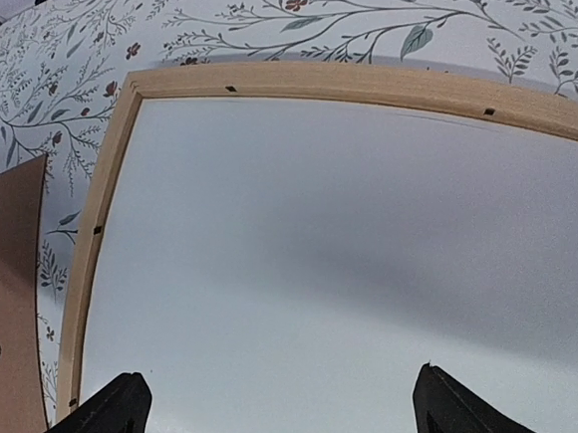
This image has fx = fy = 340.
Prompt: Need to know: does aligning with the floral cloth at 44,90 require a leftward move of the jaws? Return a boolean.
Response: true

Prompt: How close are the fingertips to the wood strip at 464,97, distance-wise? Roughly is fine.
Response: 15 cm

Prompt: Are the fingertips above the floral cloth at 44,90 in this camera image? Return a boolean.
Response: false

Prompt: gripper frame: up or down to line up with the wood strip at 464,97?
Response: up

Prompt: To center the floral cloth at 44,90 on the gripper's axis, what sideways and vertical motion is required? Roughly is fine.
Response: left 25 cm, then up 9 cm

